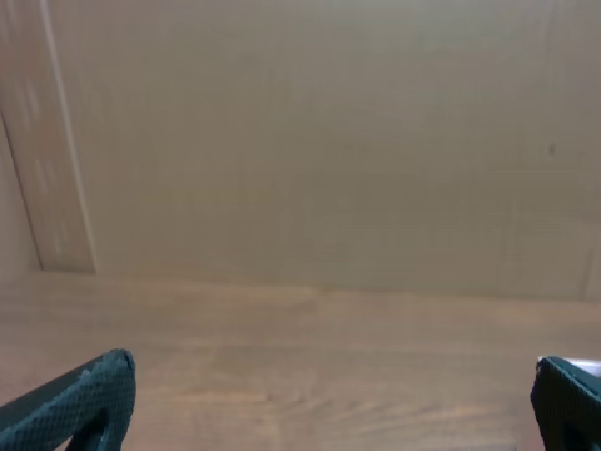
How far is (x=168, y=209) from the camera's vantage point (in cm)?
65.9

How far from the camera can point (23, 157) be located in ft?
2.19

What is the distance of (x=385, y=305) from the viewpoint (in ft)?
2.02

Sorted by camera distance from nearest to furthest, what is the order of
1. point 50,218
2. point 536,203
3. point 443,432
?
point 443,432 → point 536,203 → point 50,218

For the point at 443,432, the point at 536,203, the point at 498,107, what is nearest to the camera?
the point at 443,432

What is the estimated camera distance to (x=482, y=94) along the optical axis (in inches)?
20.93

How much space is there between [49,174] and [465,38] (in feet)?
2.13

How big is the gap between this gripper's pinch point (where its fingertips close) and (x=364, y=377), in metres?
0.40

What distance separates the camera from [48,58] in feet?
1.99

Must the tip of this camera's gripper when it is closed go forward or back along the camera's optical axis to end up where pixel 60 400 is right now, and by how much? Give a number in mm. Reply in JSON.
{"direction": "back", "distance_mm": 21}

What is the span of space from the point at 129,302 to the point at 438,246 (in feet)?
1.56

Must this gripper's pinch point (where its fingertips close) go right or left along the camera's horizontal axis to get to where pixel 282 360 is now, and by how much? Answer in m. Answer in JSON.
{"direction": "left", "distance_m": 0.029}

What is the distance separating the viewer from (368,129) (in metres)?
0.57

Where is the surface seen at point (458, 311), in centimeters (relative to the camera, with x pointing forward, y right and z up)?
(59.2, 23.8, -12.9)

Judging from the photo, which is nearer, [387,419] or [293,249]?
[387,419]

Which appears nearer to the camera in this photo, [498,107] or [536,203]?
[498,107]

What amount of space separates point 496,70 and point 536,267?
306 millimetres

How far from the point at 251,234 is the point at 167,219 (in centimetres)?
13.6

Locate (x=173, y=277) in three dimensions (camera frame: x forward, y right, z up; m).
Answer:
(0.701, -0.210, -0.087)

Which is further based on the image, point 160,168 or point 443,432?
point 160,168

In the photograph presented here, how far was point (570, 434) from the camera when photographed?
0.08 meters

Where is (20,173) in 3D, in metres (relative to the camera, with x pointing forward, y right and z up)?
(0.679, -0.439, 0.082)

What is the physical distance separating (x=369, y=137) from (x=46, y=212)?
1.752ft

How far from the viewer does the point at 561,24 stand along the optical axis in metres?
0.49

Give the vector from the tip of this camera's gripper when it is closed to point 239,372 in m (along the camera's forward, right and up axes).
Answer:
(0.382, -0.077, -0.136)

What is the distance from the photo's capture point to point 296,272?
664mm

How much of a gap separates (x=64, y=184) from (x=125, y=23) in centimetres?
26.9
